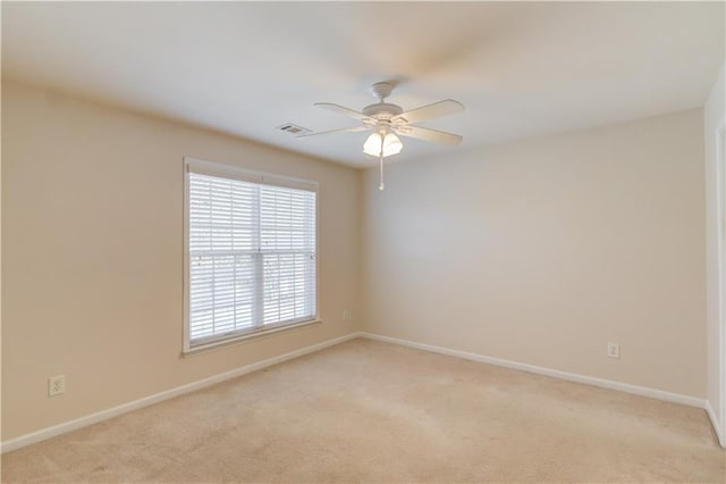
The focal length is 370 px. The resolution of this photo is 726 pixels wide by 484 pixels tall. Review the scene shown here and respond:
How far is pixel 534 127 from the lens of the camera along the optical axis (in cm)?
336

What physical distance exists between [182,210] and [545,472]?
3249 millimetres

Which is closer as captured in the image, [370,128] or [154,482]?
[154,482]

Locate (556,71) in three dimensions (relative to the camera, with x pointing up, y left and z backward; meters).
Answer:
(1.04, -1.18, -2.25)

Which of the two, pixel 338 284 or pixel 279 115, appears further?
pixel 338 284

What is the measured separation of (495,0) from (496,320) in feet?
10.4

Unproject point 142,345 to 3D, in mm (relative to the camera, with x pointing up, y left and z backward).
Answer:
(-833, 1771, -2967)

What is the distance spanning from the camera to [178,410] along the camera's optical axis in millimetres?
2867

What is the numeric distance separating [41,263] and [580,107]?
4013mm

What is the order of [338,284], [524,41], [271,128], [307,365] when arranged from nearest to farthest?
[524,41] → [271,128] → [307,365] → [338,284]

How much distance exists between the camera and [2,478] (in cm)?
204

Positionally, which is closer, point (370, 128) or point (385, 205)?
point (370, 128)

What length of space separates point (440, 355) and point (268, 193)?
2.69 m

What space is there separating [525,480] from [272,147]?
3.54 meters

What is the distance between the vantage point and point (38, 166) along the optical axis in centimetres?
246

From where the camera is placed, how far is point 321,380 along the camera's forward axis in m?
3.52

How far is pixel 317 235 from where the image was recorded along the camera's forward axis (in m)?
4.54

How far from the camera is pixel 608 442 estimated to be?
2.39 m

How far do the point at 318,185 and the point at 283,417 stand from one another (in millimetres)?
2681

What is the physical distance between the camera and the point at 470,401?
303 centimetres

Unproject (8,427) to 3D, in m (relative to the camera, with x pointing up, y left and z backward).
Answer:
(-1.17, 2.23, -2.32)

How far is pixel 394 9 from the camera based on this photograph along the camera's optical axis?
5.46 feet

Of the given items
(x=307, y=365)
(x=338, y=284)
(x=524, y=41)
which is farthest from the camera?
(x=338, y=284)
